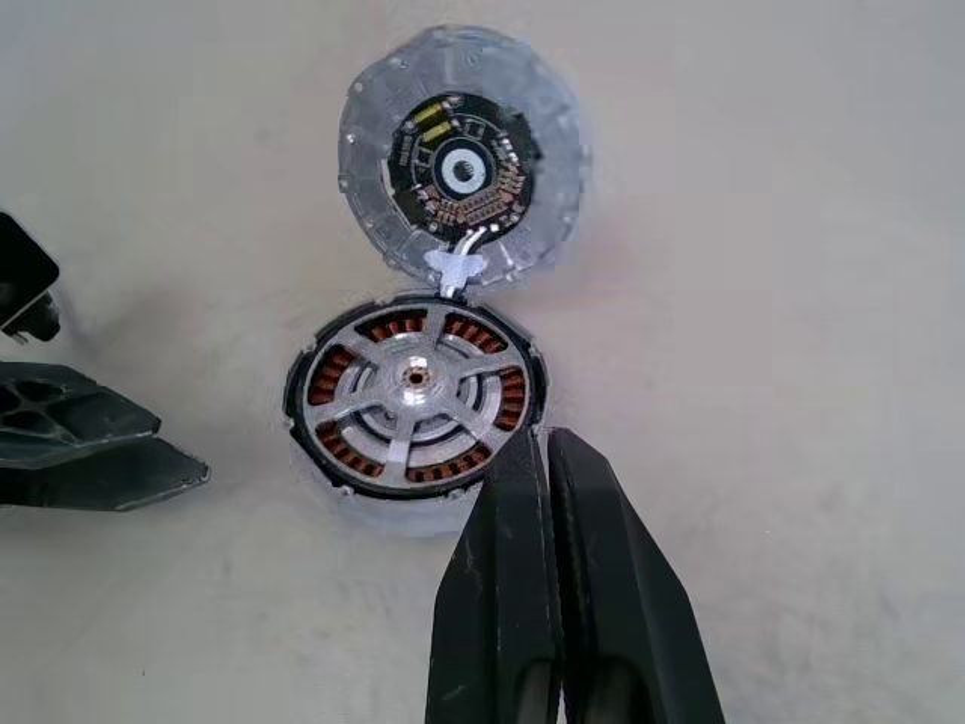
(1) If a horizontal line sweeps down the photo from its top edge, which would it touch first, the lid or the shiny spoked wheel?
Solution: the lid
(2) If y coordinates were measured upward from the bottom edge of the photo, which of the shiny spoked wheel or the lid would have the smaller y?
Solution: the shiny spoked wheel
